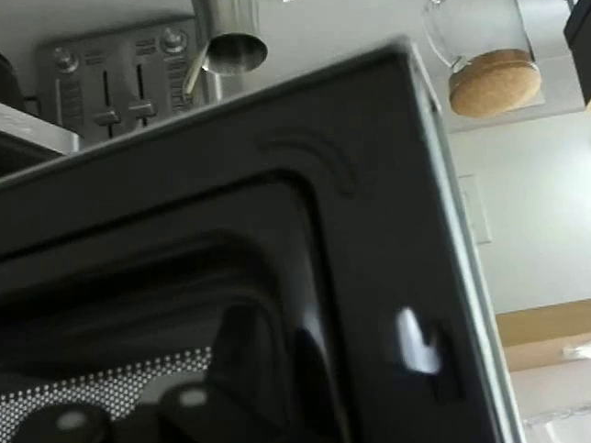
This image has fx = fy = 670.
Operator: What's farther from the viewpoint: the surface at column 263, row 421 or the surface at column 121, row 2? Return JSON.
Robot: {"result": "surface at column 121, row 2"}
Operator: Measure the surface at column 274, row 0 to the surface at column 534, row 2, straight line. (in millimetres) Return JSON.
Robot: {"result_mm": 390}
Operator: Along the viewing direction, how far away is the toaster (millimetres)? Return JSON.
Robot: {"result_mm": 910}
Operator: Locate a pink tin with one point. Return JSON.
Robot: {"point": null}
